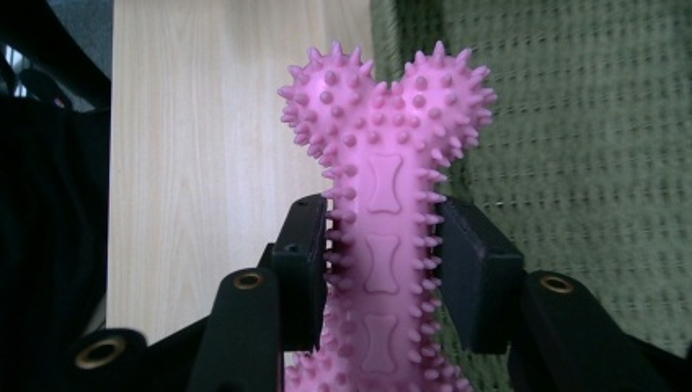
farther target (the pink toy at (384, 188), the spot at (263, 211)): the spot at (263, 211)
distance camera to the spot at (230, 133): 0.31 meters
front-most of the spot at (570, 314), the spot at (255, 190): the spot at (570, 314)
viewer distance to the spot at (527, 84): 0.28 meters
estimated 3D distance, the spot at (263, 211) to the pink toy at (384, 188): 0.23 meters
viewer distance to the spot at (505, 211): 0.26 meters
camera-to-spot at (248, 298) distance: 0.06 meters
